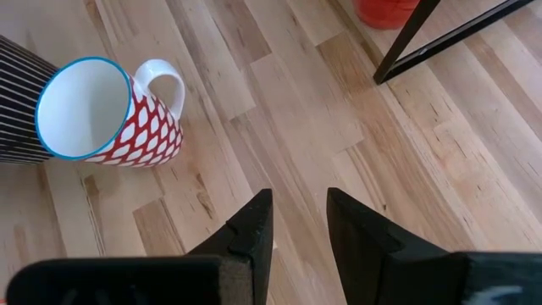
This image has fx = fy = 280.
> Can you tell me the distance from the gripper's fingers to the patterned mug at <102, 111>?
About 22.7 cm straight-line.
